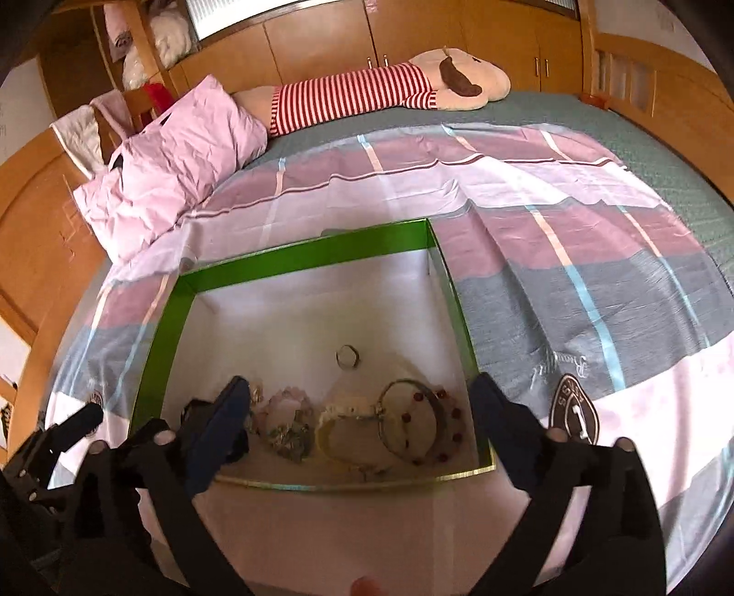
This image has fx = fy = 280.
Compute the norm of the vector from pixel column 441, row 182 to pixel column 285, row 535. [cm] 48.5 centimetres.
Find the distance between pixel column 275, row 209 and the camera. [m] 0.460 metres.
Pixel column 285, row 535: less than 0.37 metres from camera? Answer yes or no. Yes.
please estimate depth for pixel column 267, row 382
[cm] 25.2 centimetres.
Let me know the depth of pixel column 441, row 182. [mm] 408 millimetres.
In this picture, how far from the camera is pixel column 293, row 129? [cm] 78.2 centimetres.
